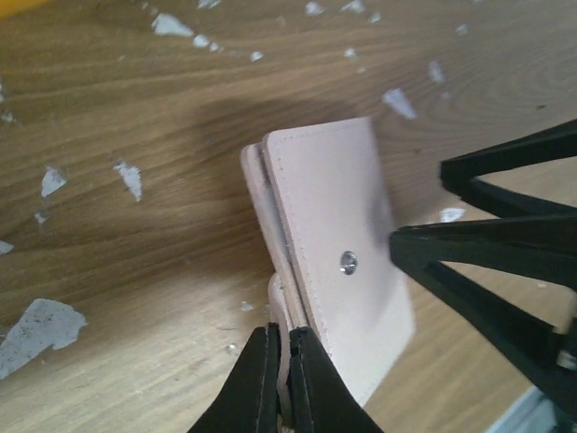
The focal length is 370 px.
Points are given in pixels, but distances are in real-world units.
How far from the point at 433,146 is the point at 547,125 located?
0.117 meters

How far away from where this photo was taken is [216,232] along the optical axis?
0.474 ft

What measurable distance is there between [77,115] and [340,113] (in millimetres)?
109

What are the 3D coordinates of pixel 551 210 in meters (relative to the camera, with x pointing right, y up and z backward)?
(0.114, 0.002, -0.160)

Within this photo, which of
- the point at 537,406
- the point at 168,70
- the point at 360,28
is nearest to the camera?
the point at 168,70

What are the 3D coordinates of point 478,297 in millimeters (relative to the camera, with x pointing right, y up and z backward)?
(66, -28, -128)

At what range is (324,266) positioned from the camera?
12.6 centimetres

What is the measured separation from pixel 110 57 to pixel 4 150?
0.046 metres

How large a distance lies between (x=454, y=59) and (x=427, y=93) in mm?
32

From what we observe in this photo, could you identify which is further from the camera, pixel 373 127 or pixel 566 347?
pixel 373 127

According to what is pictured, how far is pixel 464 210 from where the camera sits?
21.5cm

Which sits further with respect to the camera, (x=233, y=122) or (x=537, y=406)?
(x=537, y=406)

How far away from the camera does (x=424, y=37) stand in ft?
0.650

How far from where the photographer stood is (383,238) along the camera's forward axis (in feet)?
0.503

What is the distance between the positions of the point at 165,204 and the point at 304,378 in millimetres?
91

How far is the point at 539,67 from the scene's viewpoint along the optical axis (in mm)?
251

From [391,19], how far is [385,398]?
19.4cm

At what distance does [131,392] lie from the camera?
13.0cm

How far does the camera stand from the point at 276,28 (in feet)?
0.512

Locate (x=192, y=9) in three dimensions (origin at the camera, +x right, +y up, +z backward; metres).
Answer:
(-0.037, 0.079, -0.139)

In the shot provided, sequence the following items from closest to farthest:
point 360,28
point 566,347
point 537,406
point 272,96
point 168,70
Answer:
point 566,347
point 168,70
point 272,96
point 360,28
point 537,406

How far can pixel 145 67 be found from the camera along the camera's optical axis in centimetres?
13.1

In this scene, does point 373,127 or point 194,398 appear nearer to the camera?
point 194,398
